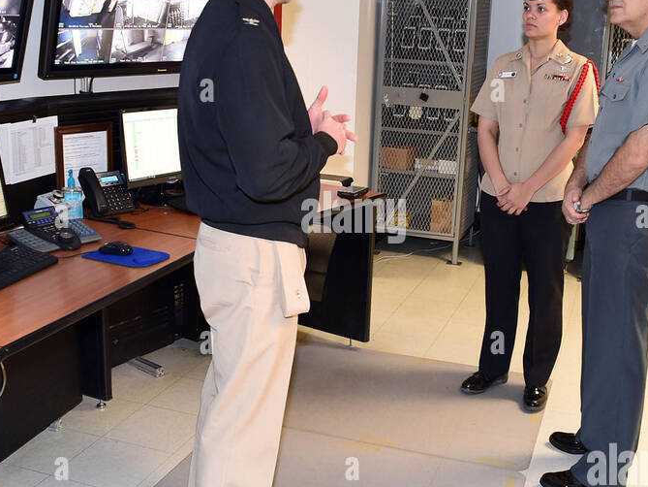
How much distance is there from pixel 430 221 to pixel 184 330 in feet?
8.21

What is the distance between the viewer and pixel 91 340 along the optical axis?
337cm

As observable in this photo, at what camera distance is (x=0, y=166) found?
2.97 meters

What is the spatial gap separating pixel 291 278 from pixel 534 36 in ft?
6.59

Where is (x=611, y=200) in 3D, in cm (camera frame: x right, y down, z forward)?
(96, -14, 281)

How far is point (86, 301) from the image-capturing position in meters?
2.51

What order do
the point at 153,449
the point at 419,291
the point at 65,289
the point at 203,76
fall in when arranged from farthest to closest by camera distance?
the point at 419,291 > the point at 153,449 > the point at 65,289 > the point at 203,76

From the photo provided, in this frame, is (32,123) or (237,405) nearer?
(237,405)

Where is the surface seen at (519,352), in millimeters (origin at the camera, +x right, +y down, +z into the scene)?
(997, 555, 4300)

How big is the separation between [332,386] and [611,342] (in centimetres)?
136

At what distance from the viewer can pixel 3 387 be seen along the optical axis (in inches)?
115

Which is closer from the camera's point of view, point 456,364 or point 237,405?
point 237,405

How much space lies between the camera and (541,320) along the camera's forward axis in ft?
11.7

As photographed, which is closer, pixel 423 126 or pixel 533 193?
pixel 533 193

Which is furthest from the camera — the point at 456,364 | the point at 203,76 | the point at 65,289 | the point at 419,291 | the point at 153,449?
the point at 419,291

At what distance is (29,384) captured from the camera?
3.08 metres

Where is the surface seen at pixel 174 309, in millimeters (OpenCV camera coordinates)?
(-722, 324, 4166)

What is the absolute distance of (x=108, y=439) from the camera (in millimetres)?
3206

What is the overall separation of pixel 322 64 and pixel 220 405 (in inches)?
157

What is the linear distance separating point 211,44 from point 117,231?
1431mm

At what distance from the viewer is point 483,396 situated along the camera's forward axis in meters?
3.72

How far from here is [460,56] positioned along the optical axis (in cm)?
588

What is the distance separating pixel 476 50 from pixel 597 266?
3485mm
